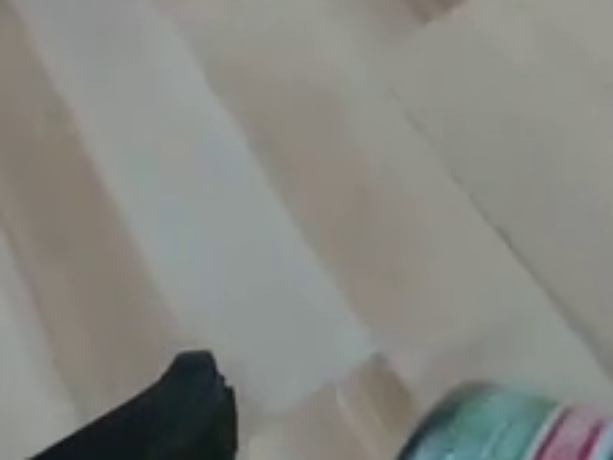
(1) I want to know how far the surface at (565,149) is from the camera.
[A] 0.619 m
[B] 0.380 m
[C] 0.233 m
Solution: C
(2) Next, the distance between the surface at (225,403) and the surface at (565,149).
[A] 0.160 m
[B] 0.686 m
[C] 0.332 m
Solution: A
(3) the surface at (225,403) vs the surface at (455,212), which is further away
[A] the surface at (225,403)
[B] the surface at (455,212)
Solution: B
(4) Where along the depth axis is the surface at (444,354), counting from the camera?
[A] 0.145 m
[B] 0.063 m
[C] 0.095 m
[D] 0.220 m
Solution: D
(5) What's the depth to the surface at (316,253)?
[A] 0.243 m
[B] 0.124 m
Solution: A
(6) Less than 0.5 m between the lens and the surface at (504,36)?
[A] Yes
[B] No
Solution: A
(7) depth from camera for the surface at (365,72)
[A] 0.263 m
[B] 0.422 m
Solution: A
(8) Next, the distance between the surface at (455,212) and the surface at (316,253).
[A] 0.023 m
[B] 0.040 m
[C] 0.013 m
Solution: B
